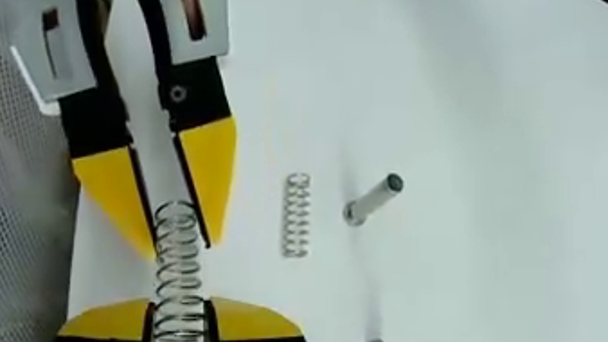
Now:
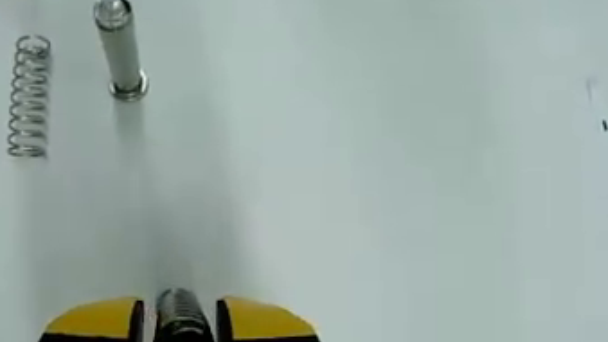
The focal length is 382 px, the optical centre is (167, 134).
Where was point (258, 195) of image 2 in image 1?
[417, 292]
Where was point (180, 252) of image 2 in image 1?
[375, 325]
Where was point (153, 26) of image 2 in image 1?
[368, 178]
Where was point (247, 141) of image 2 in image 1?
[415, 259]
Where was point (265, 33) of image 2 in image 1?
[427, 190]
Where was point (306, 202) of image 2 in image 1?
[440, 298]
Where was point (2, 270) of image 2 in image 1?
hidden
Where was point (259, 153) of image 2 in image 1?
[420, 267]
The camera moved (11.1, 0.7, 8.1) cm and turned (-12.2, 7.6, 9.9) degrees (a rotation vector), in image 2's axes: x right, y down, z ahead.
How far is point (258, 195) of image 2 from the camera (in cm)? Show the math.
Same point in image 1: (417, 292)
Lens distortion: too large to triangulate
Depth by eye ≈ 14.9 cm
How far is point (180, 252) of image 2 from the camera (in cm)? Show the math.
Same point in image 1: (375, 325)
Lens distortion: too large to triangulate
Depth by eye ≈ 14.3 cm
